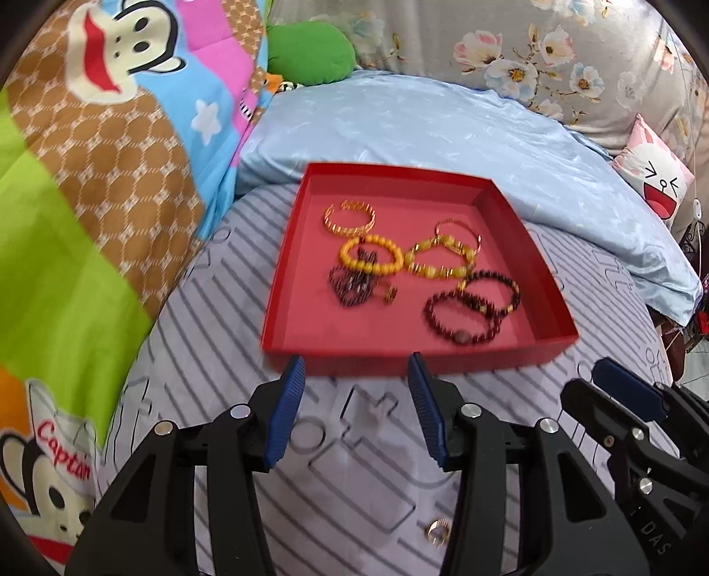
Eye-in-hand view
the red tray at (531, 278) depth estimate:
23.4 cm.
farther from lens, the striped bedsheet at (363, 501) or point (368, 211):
Point (368, 211).
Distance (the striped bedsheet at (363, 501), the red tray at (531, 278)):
24.8 cm.
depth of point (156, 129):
18.8 cm.
